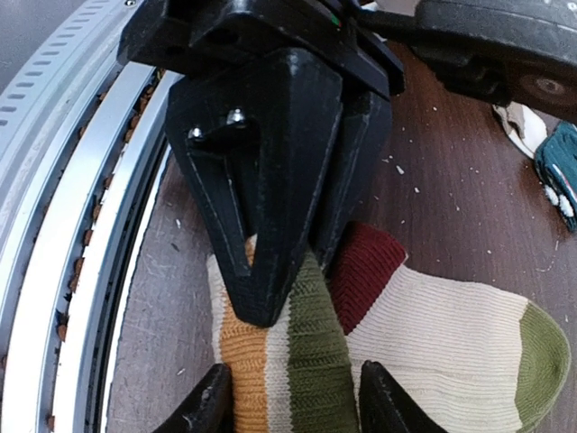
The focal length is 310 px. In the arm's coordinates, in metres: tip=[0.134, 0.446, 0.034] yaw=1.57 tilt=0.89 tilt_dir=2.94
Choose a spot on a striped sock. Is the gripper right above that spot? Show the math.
Striped sock: pixel (480, 356)
Where the gripper would land: (297, 379)
Offset right in the image ≈ 0.102 m
Offset up in the image ≈ -0.003 m
Image right, in the arm's axes = (cos(yaw), sin(yaw)) = (cos(1.57), sin(1.57)) = (0.001, 1.000)
Image up, in the arm's axes = (-sin(yaw), cos(yaw)) = (-1.000, 0.001)
Move = offset right × image right + offset up × image up = 0.102 × (0.001, 1.000) + (-0.003) × (-1.000, 0.001) = (0.003, 0.102) m
Target = tip + move = (0.134, 0.446) + (0.003, 0.102) = (0.137, 0.548) m
Length of the move = √(0.003² + 0.102²) = 0.102 m
Lined up (within 0.02 m)? 0.102 ≥ 0.02, so no
